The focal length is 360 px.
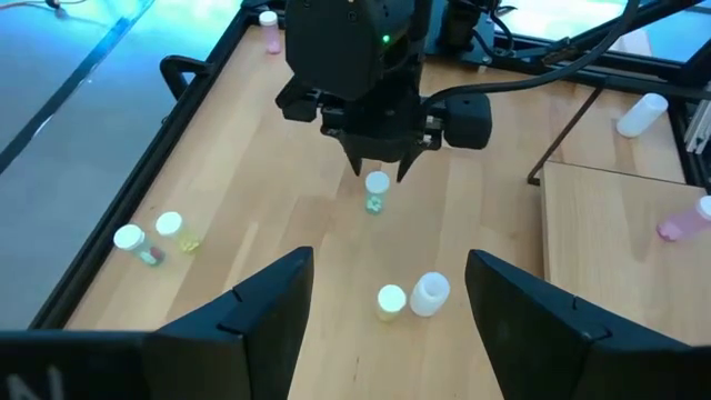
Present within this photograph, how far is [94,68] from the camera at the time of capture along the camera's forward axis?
1.823 metres

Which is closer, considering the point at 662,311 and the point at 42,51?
the point at 662,311

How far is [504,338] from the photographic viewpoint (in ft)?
0.272

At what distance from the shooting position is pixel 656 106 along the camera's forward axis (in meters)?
0.497

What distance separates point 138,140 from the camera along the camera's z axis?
5.257 feet

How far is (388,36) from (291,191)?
303mm

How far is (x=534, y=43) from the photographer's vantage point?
0.607 m

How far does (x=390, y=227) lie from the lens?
45.6cm

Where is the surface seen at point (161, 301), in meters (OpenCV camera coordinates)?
(-0.222, 0.111, 0.402)

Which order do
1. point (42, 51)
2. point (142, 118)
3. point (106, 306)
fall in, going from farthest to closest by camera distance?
point (42, 51)
point (142, 118)
point (106, 306)

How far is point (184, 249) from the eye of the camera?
0.431 metres

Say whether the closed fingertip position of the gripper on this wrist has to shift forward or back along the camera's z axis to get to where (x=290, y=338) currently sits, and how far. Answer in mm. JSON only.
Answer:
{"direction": "back", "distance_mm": 27}

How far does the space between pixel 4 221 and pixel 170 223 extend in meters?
1.566

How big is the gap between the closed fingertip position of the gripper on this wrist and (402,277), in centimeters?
32.5

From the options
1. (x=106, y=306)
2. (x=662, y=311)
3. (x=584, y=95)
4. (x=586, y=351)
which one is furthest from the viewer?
(x=584, y=95)

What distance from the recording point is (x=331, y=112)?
1.038 feet

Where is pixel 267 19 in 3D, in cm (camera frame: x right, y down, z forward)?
(-14.4, -28.8, 56.0)

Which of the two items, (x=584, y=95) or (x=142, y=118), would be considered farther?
(x=142, y=118)

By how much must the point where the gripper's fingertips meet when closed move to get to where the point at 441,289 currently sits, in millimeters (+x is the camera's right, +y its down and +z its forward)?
(72, 67, 247)

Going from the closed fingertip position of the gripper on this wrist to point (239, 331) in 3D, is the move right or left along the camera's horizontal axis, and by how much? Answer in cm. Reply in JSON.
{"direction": "left", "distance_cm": 3.0}

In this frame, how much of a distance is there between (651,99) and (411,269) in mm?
422

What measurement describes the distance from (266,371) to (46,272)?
1.685 metres

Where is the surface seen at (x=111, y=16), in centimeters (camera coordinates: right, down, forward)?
(-140.8, -106.6, 202.4)

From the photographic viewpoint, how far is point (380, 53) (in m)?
0.202

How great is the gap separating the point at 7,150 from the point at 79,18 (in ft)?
3.028

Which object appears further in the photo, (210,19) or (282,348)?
(210,19)

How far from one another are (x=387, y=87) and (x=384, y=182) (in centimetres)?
15.2
